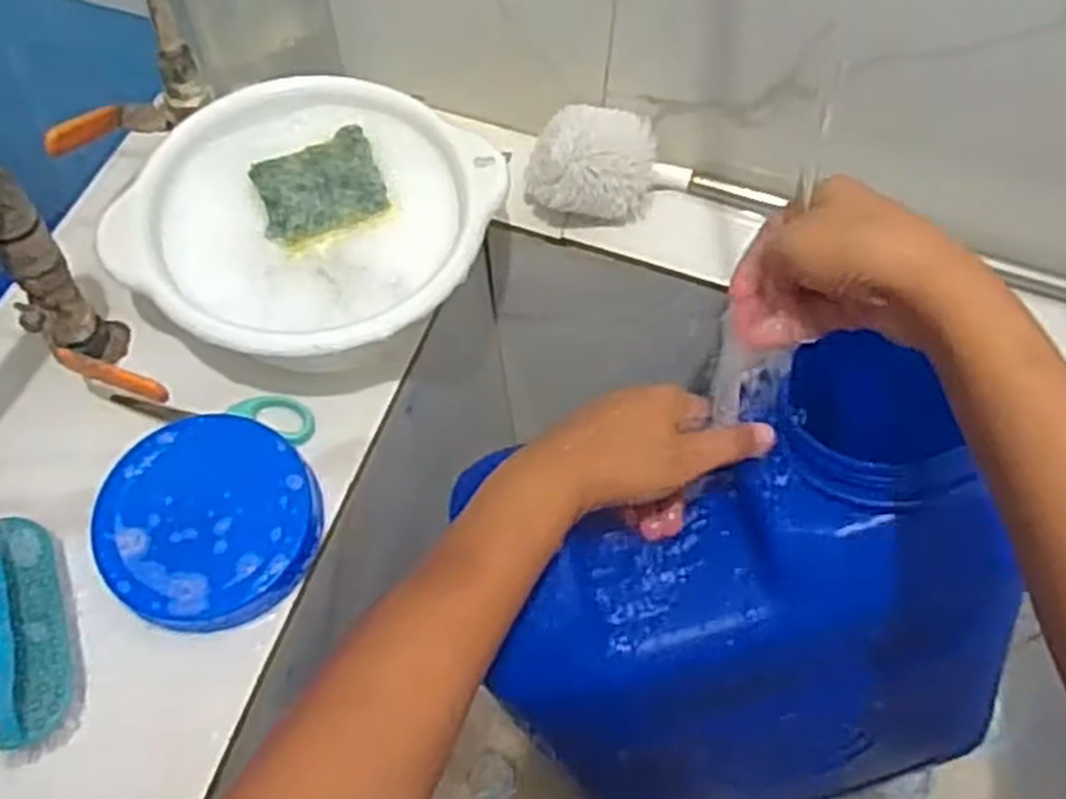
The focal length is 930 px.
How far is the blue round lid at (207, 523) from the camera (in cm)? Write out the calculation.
Opposite edges: (90, 523), (325, 523)
Real size ≈ 13.0 cm
Apparent size = 325 − 90 = 235 px
Distance = focal length × real size / apparent size = 930 × 13.0 / 235 = 51.4 cm
